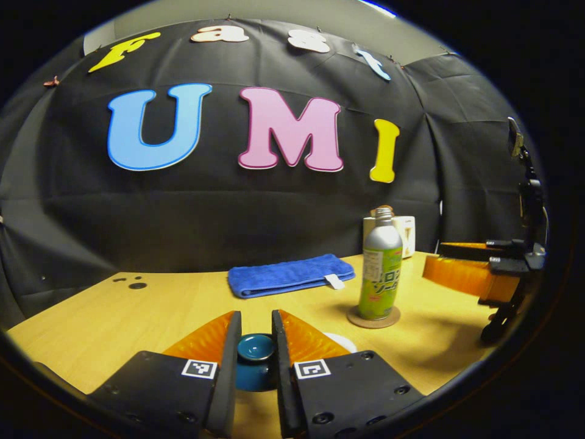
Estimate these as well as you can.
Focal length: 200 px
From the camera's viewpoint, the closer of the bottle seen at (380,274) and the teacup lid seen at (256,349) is the teacup lid.
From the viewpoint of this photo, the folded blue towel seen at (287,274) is 0.504 meters away.
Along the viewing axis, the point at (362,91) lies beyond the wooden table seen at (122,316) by 0.431 meters.
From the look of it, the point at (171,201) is 0.478 meters from the camera.
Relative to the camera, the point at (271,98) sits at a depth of 0.517 meters.
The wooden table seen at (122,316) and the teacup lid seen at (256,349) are 0.332 meters apart.
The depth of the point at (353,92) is 0.629 meters.
